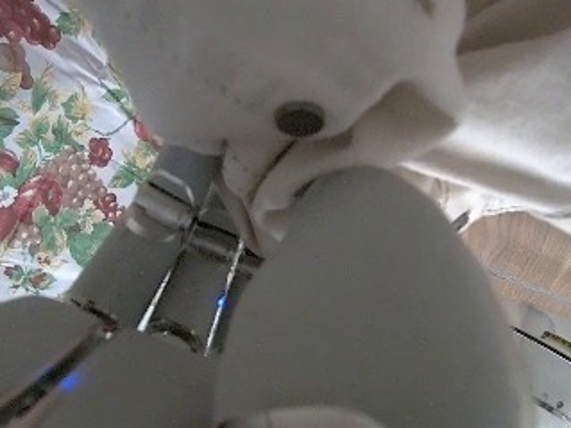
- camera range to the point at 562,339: 11 inches
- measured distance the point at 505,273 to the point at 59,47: 25 inches
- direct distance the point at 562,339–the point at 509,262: 9 inches
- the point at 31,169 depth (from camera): 22 inches
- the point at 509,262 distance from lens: 19 inches
